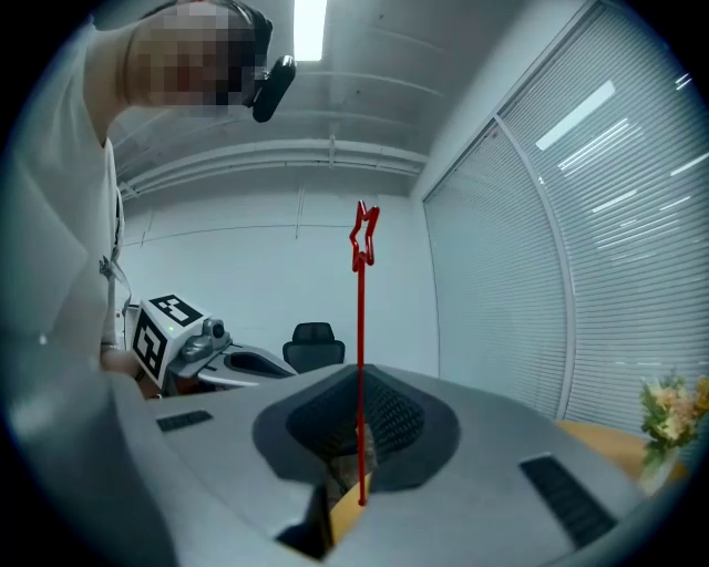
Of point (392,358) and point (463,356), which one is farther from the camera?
Point (392,358)
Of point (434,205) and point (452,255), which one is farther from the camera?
Point (434,205)
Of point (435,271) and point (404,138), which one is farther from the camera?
Point (404,138)
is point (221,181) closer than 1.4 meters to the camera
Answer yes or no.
No
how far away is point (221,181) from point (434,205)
2.74 meters
